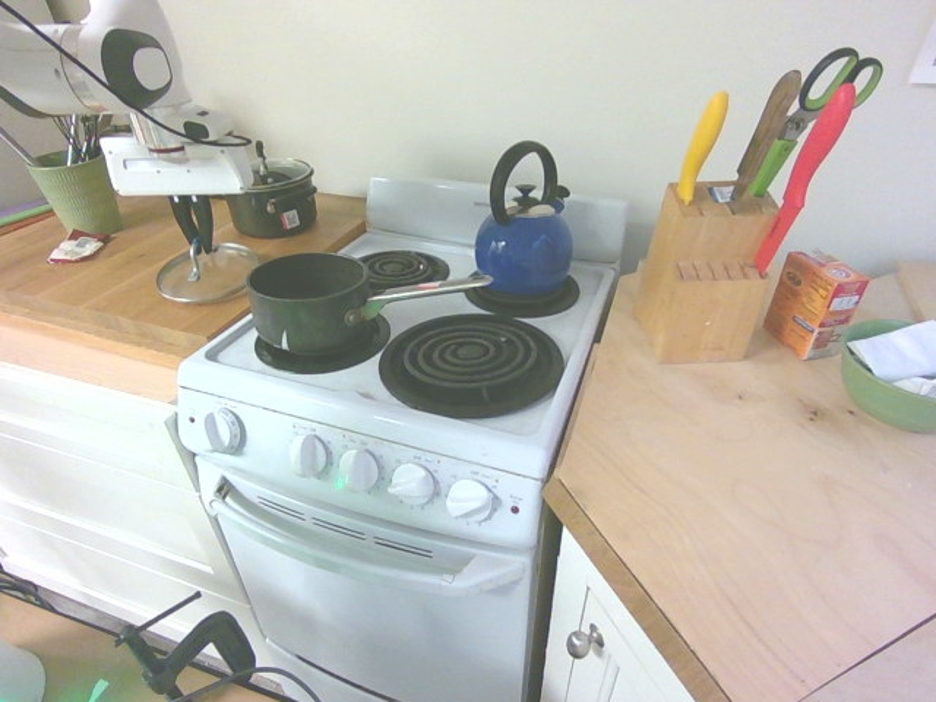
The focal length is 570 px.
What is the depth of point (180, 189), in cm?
81.3
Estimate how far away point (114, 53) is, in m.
0.622
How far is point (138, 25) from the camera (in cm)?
66.9
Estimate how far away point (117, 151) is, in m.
0.788
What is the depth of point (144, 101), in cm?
66.9
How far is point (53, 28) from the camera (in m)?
0.626
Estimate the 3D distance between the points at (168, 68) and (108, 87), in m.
0.092
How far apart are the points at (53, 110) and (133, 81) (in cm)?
11.4
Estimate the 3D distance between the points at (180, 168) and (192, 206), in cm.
5.8
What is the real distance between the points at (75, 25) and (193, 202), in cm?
25.1
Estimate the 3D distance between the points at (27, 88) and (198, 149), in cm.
18.8
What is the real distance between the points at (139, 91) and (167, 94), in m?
0.085
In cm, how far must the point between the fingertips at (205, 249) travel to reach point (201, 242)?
2.1
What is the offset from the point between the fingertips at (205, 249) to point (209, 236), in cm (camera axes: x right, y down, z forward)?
1.3, -1.8, -1.3
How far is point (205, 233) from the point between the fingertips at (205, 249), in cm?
3.6
